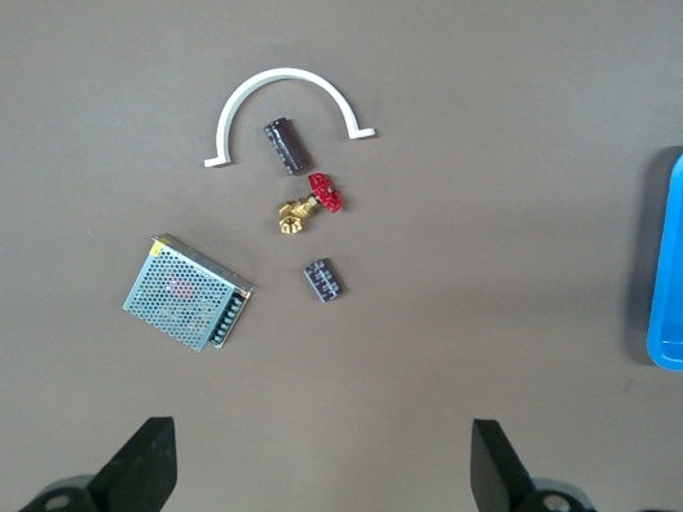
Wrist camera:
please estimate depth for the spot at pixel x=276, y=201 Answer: It's 61.3 cm away.
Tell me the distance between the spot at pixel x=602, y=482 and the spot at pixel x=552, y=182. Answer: Close to 40.1 cm.
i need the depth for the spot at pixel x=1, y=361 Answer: Roughly 68.6 cm.
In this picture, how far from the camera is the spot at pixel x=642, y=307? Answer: The spot at pixel x=642, y=307 sits about 59.7 cm away.
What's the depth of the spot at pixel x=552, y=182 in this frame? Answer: About 57.9 cm from the camera.
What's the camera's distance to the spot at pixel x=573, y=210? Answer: Depth: 58.3 cm.
